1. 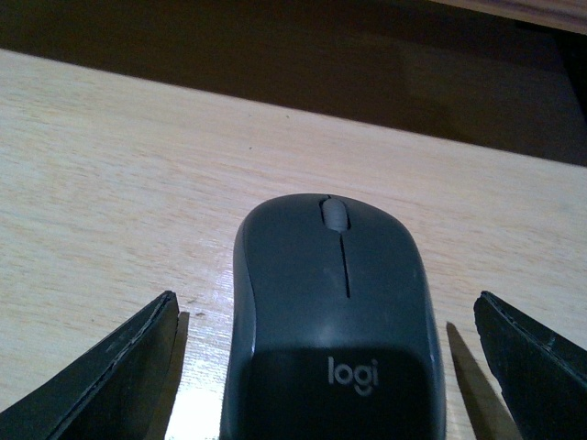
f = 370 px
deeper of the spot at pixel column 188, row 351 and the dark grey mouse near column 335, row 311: spot at pixel column 188, row 351
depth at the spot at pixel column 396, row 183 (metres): 0.15
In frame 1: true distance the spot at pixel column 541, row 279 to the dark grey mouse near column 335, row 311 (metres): 0.10
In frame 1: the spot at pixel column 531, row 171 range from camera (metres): 0.17
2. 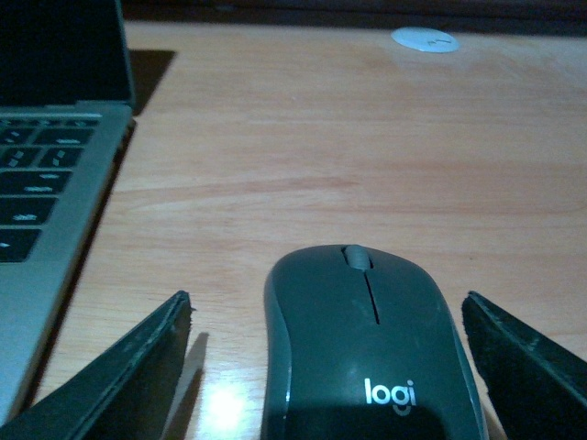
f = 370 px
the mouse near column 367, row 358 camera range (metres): 0.09
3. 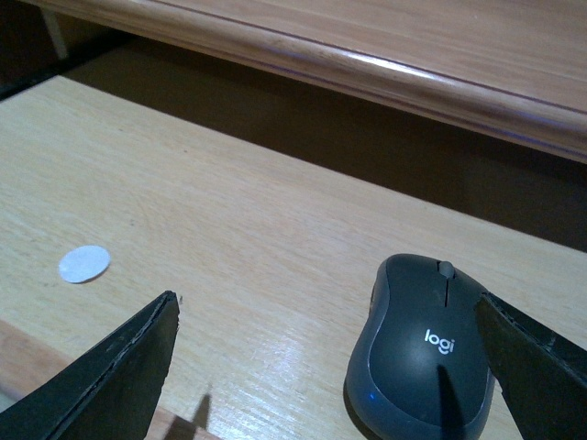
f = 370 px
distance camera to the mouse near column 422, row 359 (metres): 0.14
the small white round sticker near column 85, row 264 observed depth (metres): 0.19
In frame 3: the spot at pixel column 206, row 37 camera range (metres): 0.22
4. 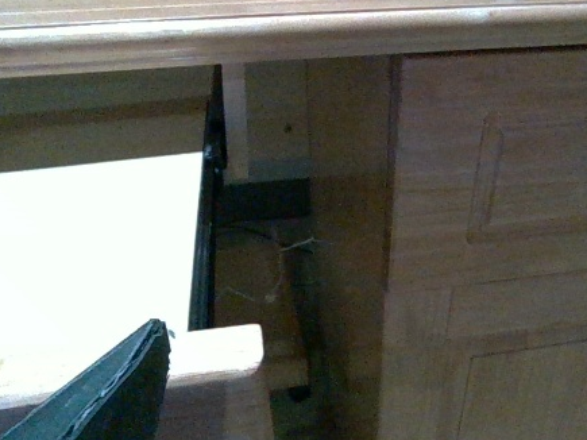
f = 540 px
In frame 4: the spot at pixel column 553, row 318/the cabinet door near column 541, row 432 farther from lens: cabinet door near column 541, row 432
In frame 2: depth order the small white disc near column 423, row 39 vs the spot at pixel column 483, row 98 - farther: small white disc near column 423, row 39
